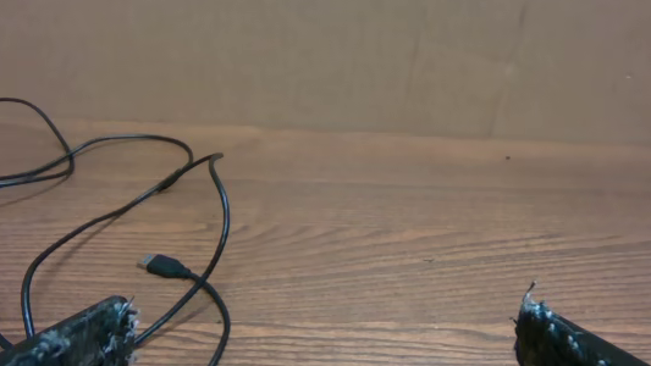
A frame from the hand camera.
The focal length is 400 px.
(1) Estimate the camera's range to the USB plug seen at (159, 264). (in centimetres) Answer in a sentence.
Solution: The z-distance from the camera to the USB plug seen at (159, 264) is 33.5 centimetres.
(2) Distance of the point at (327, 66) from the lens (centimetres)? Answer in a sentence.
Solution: Relative to the camera, the point at (327, 66) sits at a depth of 57.9 centimetres.
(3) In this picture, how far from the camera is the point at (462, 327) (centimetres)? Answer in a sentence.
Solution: The range from the camera to the point at (462, 327) is 30.6 centimetres.
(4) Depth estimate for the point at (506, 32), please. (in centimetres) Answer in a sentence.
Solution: In camera coordinates, the point at (506, 32) has a depth of 56.5 centimetres.
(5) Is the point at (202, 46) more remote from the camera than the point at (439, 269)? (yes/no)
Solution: Yes.
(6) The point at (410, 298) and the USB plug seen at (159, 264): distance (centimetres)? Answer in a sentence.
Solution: Measured in 3D, the distance from the point at (410, 298) to the USB plug seen at (159, 264) is 21.2 centimetres.
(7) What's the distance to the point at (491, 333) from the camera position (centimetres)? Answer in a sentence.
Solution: Relative to the camera, the point at (491, 333) sits at a depth of 30.2 centimetres.
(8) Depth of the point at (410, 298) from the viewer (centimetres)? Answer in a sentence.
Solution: The distance between the lens and the point at (410, 298) is 32.9 centimetres.
